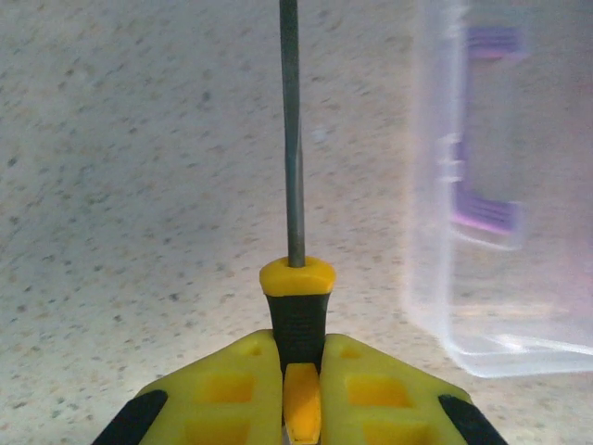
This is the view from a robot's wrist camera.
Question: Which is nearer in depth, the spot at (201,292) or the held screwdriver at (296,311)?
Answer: the held screwdriver at (296,311)

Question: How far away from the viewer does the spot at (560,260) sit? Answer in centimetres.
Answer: 25.1 centimetres

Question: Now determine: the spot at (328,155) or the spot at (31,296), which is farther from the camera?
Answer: the spot at (328,155)

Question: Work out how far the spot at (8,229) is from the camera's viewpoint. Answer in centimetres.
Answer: 16.3 centimetres

